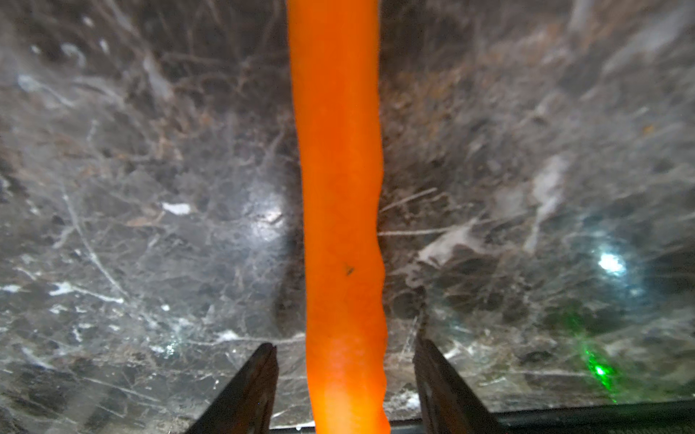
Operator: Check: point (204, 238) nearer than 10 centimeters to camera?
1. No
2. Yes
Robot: 2. Yes
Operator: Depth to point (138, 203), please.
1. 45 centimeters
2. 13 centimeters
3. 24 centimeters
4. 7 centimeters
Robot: 4. 7 centimeters
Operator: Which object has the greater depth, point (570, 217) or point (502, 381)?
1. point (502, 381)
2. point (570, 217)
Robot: 1. point (502, 381)
